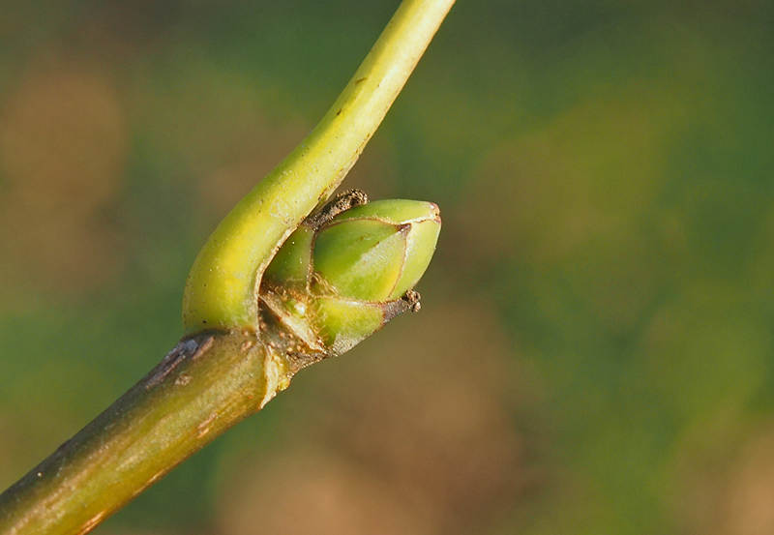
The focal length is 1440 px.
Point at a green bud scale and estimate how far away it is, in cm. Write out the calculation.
Position in the image: (346, 275)
Opposite edges: (267, 333), (437, 207)
Span in the image = sqrt((437 - 267)^2 + (333 - 207)^2) = 212 px
True span: about 1.0 cm
Depth = focal length * true span / span in the image = 1440 * 1.0 / 212 = 6.8 cm
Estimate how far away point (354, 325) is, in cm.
6.8
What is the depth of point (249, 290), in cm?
6.4
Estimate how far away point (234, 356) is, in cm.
6.3
